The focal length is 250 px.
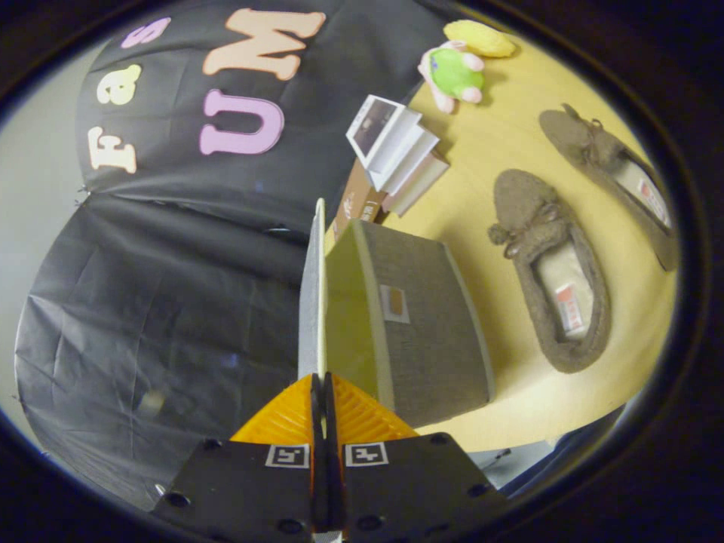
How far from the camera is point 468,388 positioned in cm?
21.2

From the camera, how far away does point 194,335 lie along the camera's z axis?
0.65 m

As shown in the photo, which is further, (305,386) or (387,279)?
(387,279)

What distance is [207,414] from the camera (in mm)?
512

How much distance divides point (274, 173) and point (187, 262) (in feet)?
1.70

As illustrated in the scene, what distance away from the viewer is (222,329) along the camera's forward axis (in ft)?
2.34

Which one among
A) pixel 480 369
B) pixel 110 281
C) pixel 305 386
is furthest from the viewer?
pixel 110 281

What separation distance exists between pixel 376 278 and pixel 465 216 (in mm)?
214

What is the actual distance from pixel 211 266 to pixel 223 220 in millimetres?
259

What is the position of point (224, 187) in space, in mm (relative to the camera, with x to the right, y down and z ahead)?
(-538, -402, 835)

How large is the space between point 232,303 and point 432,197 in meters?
0.75

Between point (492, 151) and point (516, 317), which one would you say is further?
point (492, 151)

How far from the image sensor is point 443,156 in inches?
16.04

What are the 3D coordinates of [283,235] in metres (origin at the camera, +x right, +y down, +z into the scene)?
(-0.350, -0.189, 1.065)

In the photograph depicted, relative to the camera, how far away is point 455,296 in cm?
29.0

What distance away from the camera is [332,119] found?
2.229 ft

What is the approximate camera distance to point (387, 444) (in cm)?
6.3

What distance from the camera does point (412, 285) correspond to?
0.850 ft

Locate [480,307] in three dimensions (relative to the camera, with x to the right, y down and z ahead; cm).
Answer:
(16.0, 5.2, 30.1)

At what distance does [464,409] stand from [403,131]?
0.48 m

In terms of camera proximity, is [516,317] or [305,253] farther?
[305,253]

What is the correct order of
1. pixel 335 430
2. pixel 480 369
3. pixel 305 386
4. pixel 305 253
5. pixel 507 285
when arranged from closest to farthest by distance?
1. pixel 335 430
2. pixel 305 386
3. pixel 480 369
4. pixel 507 285
5. pixel 305 253

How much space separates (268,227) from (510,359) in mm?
1042
